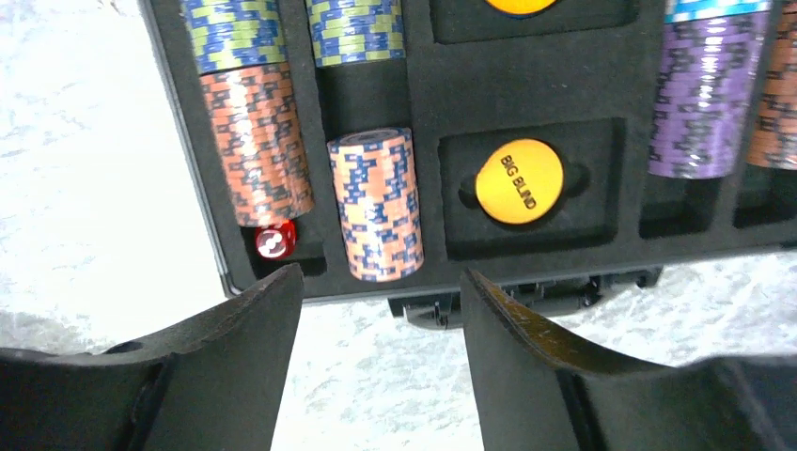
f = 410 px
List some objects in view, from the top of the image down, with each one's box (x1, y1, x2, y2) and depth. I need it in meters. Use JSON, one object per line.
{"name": "blue yellow chip stack", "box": [305, 0, 405, 68], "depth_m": 0.159}
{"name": "blue yellow chip stack", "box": [181, 0, 287, 74], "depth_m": 0.158}
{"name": "purple poker chip stack", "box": [649, 12, 769, 179], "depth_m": 0.170}
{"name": "orange poker chip stack", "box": [200, 63, 314, 227], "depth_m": 0.170}
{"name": "orange poker chip stack", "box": [328, 128, 424, 282], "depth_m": 0.183}
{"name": "yellow big blind button", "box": [476, 139, 564, 225], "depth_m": 0.220}
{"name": "red dice", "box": [256, 221, 297, 260], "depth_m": 0.216}

